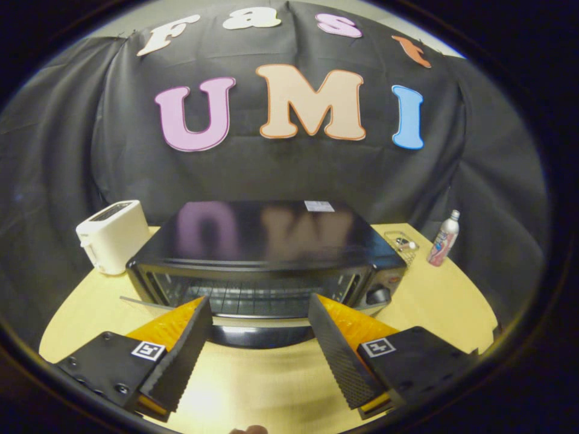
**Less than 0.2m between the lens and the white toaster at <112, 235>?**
no

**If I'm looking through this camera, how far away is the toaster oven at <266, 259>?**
0.192m

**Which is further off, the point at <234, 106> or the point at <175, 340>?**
the point at <234, 106>

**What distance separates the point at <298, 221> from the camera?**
0.283m

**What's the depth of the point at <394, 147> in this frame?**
0.617m

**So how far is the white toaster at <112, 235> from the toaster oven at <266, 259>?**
0.402m

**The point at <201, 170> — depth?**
0.618m

